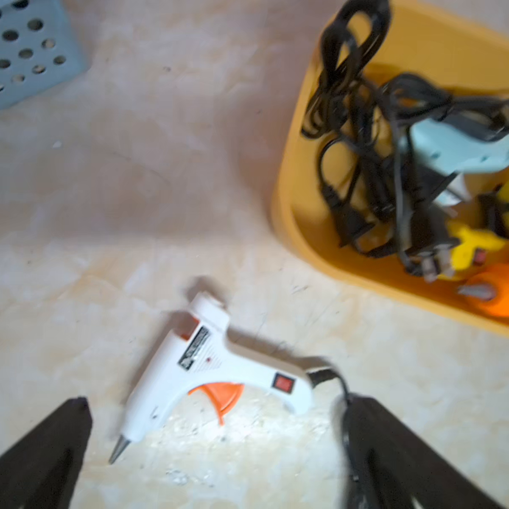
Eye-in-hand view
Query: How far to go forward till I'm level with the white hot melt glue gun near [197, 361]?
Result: 0.081 meters
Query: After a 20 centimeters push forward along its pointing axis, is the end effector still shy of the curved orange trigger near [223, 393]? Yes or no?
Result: No
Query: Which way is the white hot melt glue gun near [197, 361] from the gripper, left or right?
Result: Left
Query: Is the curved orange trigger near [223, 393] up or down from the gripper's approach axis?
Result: Down
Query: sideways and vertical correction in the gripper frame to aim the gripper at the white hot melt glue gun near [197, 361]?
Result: Left: 0.013 meters, down: 0.064 meters
